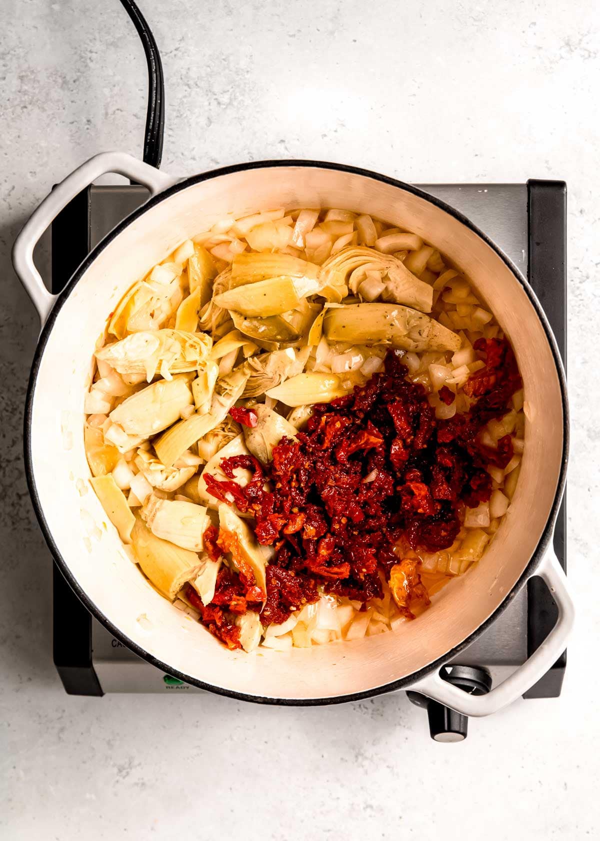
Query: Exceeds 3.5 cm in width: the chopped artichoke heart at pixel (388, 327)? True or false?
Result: False
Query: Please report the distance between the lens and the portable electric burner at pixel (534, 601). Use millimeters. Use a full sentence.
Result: The distance between the lens and the portable electric burner at pixel (534, 601) is 594 mm.
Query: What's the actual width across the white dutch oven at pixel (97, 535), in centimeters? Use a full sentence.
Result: The span of the white dutch oven at pixel (97, 535) from edge to edge is 27.6 cm.
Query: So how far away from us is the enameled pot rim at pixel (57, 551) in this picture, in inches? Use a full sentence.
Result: The enameled pot rim at pixel (57, 551) lies at roughly 21.4 in from the camera.
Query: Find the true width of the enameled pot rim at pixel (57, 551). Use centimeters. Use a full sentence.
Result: The enameled pot rim at pixel (57, 551) measures 26.3 cm across.
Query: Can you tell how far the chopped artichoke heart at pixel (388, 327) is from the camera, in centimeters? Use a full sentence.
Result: From the lens, the chopped artichoke heart at pixel (388, 327) is about 59.1 cm away.
